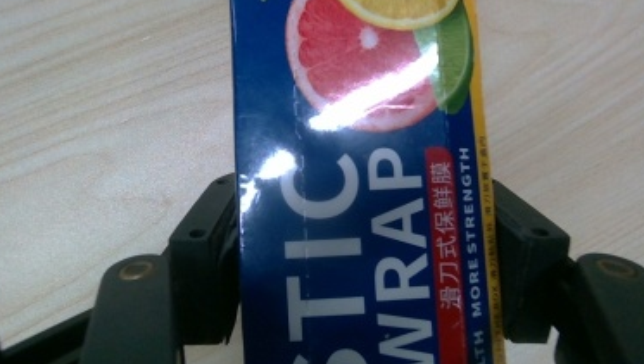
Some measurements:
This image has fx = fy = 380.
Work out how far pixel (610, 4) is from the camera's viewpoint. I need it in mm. approximately 141 mm
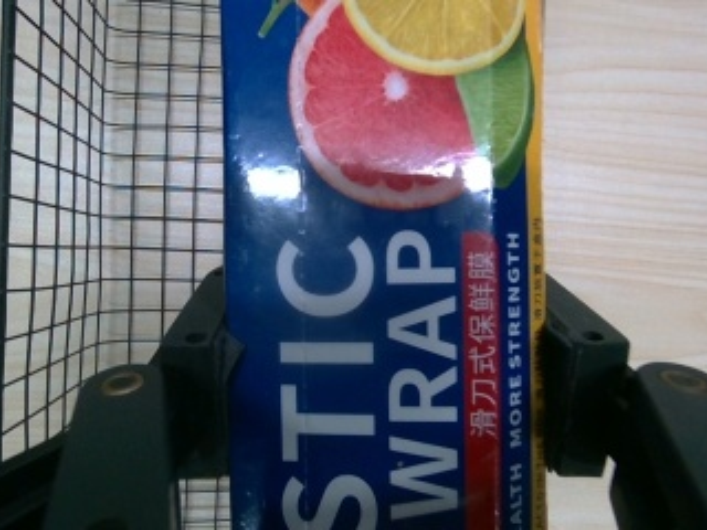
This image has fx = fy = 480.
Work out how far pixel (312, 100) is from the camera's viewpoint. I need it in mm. approximately 63 mm
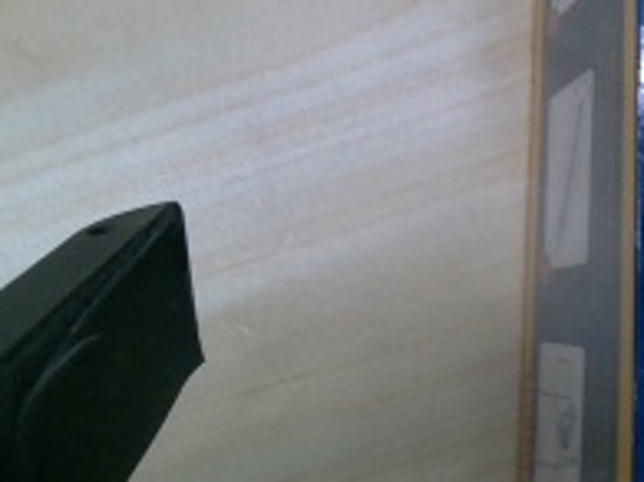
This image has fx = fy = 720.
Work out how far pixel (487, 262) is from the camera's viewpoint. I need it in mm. approximately 155 mm
